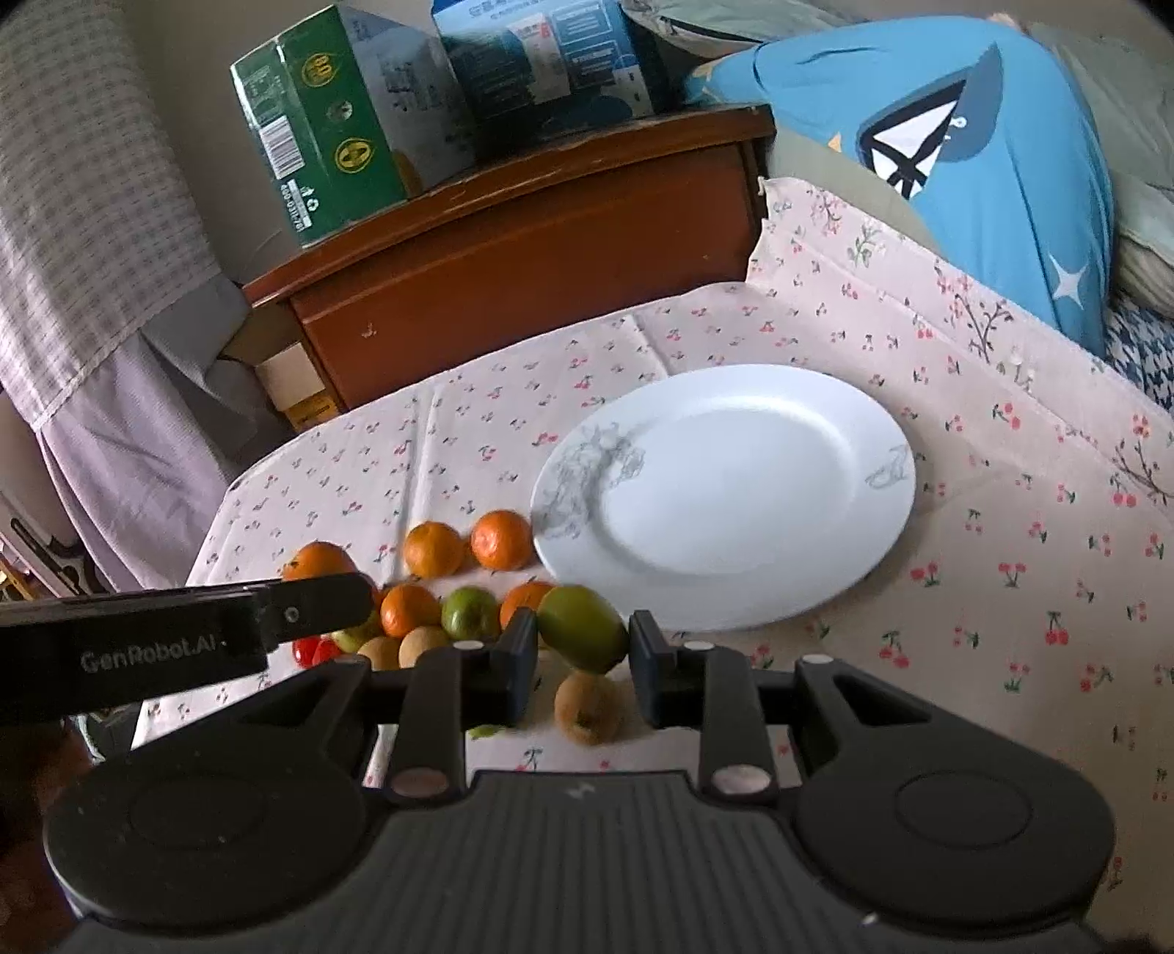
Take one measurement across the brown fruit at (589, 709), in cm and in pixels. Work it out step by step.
Actual span: about 2.6 cm
Opposite edges: (554, 701), (622, 717)
Apparent span = sqrt((622 - 554)^2 + (717 - 701)^2) = 70 px
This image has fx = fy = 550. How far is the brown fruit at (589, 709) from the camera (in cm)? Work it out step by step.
Distance from the camera = focal length * actual span / apparent span = 550 * 2.6 / 70 = 20.4 cm
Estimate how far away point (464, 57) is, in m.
0.52
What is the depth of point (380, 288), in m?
0.45
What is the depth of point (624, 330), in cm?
46.1
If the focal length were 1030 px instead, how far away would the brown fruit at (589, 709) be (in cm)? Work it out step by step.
Distance from the camera = focal length * actual span / apparent span = 1030 * 2.6 / 70 = 38.3 cm
